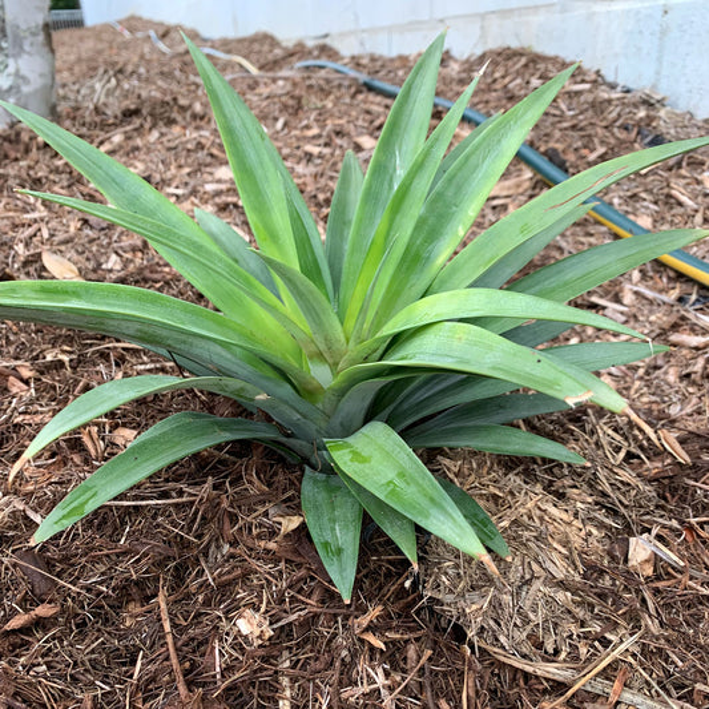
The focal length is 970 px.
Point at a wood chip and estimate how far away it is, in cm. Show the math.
Pixel: (60, 266)
Endpoints: (41, 254), (83, 280)
Apparent span = sqrt((83 - 41)**2 + (280 - 254)**2) = 49 px
Real span ~ 5.5 cm
Depth = focal length * real span / apparent span = 970 * 5.5 / 49 = 108.9 cm
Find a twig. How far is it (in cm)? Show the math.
Pixel: (172, 647)
Endpoints: (160, 577), (185, 703)
Apparent span = sqrt((185 - 160)**2 + (703 - 577)**2) = 128 px
Real span ~ 9.6 cm
Depth = focal length * real span / apparent span = 970 * 9.6 / 128 = 72.8 cm
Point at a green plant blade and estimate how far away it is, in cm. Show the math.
Pixel: (164, 385)
Endpoints: (36, 435), (318, 411)
Apparent span = sqrt((318 - 36)**2 + (435 - 411)**2) = 283 px
Real span ~ 20.6 cm
Depth = focal length * real span / apparent span = 970 * 20.6 / 283 = 70.6 cm
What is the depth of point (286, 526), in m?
0.832
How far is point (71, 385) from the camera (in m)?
0.954
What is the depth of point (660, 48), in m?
1.396
